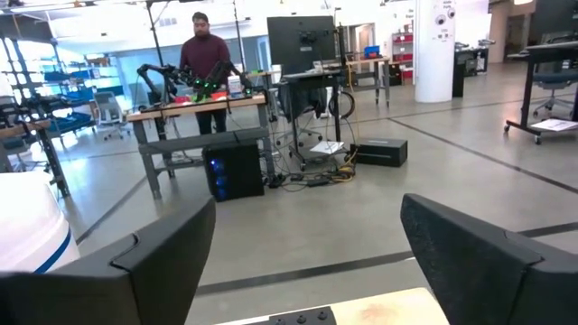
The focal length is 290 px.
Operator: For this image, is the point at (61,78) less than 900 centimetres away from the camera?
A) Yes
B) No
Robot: A) Yes
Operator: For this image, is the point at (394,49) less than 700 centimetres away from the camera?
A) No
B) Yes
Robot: B) Yes
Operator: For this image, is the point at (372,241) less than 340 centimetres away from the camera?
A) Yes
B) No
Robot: A) Yes
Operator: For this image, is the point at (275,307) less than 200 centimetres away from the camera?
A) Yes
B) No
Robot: A) Yes
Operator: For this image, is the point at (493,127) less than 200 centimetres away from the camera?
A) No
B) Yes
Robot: A) No
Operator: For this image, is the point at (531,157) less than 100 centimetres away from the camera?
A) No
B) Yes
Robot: A) No
